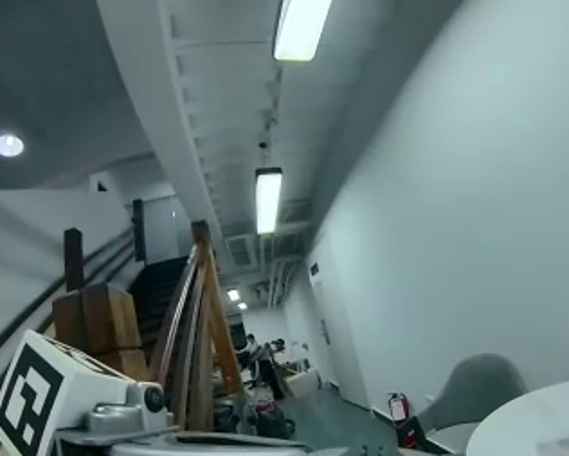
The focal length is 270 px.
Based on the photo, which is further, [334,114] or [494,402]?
[334,114]

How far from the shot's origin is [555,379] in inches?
19.67

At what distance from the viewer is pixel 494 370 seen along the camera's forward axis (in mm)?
695

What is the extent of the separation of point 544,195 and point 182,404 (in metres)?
1.497

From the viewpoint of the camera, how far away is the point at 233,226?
12.140 feet

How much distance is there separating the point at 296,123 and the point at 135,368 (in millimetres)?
2052

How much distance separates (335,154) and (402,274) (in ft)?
4.329

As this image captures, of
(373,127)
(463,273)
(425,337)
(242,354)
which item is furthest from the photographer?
(242,354)

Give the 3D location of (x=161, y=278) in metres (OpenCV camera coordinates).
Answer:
(-1.874, 0.667, 4.175)

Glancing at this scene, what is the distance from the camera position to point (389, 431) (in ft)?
5.989

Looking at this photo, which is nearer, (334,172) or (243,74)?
(243,74)

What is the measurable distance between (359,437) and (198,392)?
1.656 m

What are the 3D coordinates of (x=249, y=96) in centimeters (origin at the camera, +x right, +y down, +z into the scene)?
(-26.3, -88.6, 193.8)

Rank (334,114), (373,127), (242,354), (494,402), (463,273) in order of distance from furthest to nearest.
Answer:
1. (242,354)
2. (334,114)
3. (373,127)
4. (463,273)
5. (494,402)

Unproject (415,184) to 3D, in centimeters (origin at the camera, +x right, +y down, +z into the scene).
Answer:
(65.1, -25.4, 133.8)

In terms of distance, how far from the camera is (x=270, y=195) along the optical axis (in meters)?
2.532

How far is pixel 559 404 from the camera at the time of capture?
310mm

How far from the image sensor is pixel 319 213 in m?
3.060

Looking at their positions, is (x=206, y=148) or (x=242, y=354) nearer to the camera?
(x=206, y=148)

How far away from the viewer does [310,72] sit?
5.913 feet

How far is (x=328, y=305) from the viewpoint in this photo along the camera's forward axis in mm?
3145

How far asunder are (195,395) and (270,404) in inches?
61.22

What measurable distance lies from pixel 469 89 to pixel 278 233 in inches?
117.05
